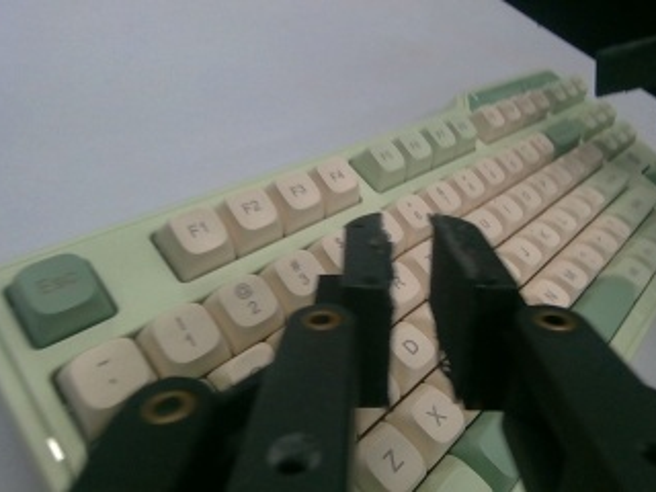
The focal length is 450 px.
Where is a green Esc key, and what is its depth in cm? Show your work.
Position in the image: (60, 298)
Opposite edges: (41, 261), (76, 331)
Size in the image = √((76 − 41)² + (331 − 261)²) = 78 px
True size ≈ 1.9 cm
Depth = focal length × true size ÷ size in the image = 450 × 1.9 ÷ 78 = 11.0 cm
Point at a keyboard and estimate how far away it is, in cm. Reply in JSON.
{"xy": [158, 300], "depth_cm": 12.3}
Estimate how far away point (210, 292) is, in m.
0.129
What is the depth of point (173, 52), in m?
0.256
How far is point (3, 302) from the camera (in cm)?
10.9
